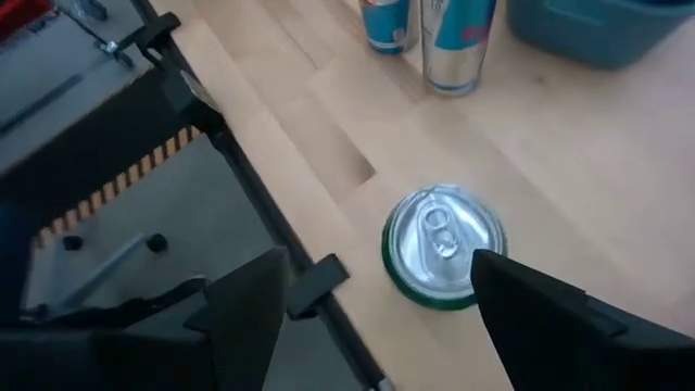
Input: is the lone green-sided can @ (444, 244) more right than the gripper fingers
Output: yep
Input: Determine the axial distance between the fingertips and the lone green-sided can @ (444, 244). [millimetres] No need to be exact.
Output: about 55 mm
